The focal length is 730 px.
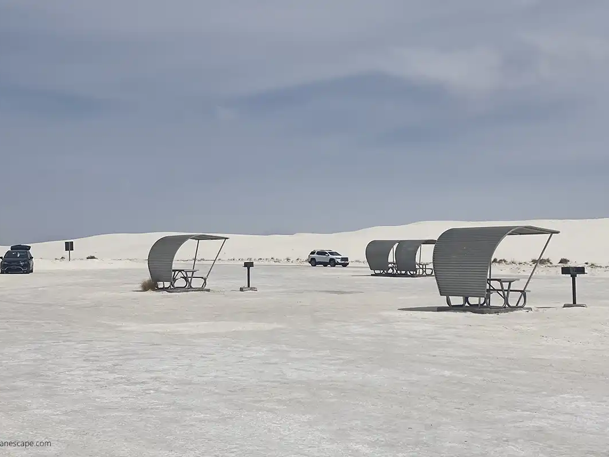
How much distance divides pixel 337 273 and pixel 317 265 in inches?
650

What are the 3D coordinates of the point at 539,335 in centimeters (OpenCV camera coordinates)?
(446, 203, 1381)

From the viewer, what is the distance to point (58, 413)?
7.43 m

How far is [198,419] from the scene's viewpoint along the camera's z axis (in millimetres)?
7178

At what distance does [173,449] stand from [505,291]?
46.3 ft

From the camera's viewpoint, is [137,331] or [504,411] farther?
[137,331]

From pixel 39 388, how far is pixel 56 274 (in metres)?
39.9

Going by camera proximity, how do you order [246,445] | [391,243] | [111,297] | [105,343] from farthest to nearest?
[391,243]
[111,297]
[105,343]
[246,445]

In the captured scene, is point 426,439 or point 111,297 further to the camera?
point 111,297

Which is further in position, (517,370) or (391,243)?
(391,243)

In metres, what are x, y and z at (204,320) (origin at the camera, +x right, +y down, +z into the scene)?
(-2.33, 2.14, 17.12)

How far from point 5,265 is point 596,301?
3843 cm

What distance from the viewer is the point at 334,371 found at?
390 inches

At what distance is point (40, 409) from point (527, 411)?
5014 millimetres

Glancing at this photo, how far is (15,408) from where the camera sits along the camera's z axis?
303 inches

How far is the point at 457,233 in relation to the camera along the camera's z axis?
1942cm

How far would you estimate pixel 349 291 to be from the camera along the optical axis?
27554mm

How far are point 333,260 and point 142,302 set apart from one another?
39533mm

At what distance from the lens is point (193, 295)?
2583cm

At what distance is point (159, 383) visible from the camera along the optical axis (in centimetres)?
912

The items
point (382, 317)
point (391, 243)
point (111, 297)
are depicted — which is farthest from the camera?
point (391, 243)

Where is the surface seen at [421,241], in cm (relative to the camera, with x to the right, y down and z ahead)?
(664, 73, 4143)

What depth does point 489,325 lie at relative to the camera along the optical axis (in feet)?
51.4
